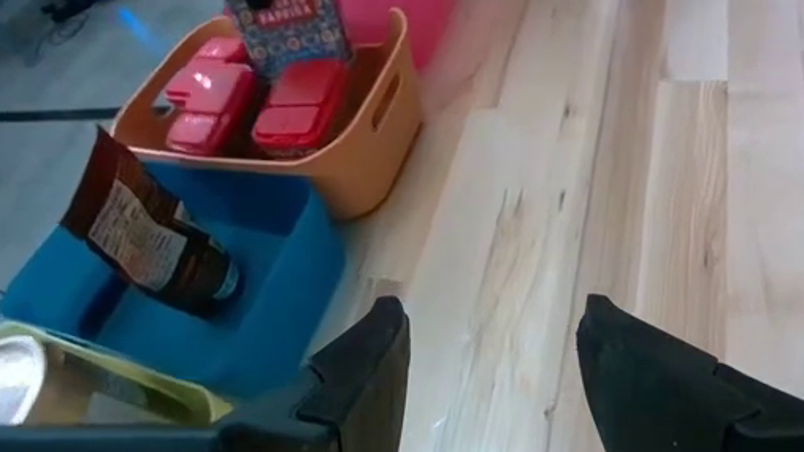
The approach-axis offset between the TCP and the held pack at <284, 16> is 253 mm.
For a straight-on approach to the held pack at <284, 16>, shift the end effector 111 mm to the left and 75 mm up.
Depth aside, aligning with the orange tray at <379, 126> needs a move of 53 mm to the left and 7 mm up.
To center on the blue tray at <283, 287>, the arm must translate left.
